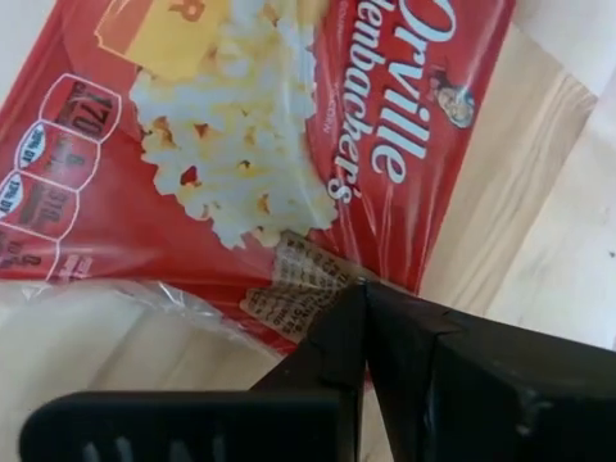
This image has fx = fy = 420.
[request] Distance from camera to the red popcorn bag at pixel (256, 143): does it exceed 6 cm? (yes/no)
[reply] Yes
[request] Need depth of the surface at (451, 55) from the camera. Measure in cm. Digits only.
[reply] 10.8
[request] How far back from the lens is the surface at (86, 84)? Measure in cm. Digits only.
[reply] 9.9
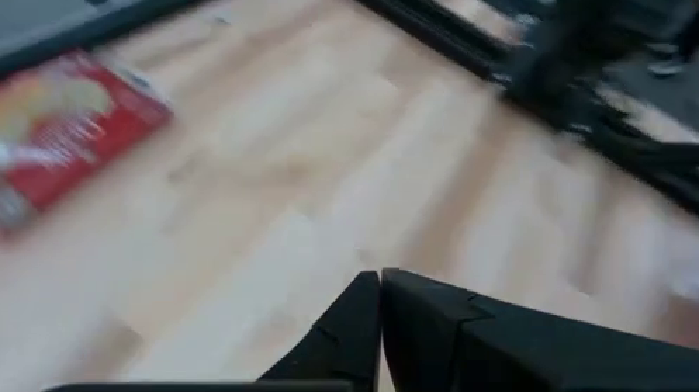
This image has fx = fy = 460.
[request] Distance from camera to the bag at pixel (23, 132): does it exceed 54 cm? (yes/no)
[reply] No
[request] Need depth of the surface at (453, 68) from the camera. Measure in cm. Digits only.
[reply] 61.5
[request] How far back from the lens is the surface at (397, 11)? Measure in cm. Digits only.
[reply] 63.0
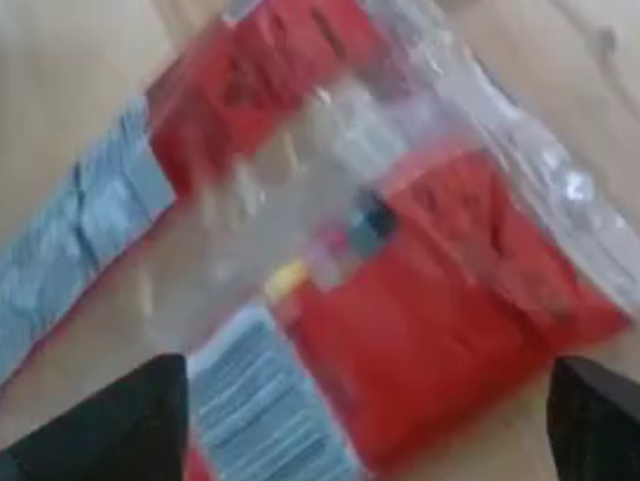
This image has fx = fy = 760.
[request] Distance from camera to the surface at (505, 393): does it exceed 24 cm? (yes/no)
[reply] No
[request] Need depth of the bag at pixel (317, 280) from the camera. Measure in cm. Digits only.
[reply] 14.9
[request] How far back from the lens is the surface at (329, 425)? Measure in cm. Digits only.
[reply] 14.2
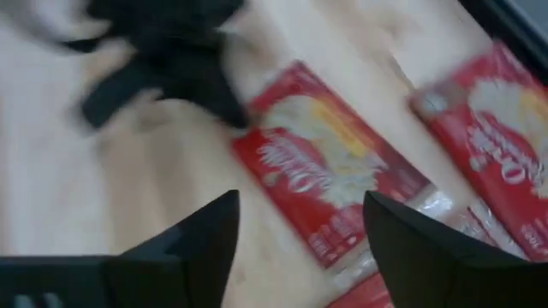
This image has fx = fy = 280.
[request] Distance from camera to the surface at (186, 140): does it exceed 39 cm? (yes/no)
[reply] No
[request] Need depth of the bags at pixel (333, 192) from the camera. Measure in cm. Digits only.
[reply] 21.4
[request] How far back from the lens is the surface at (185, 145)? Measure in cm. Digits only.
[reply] 24.8
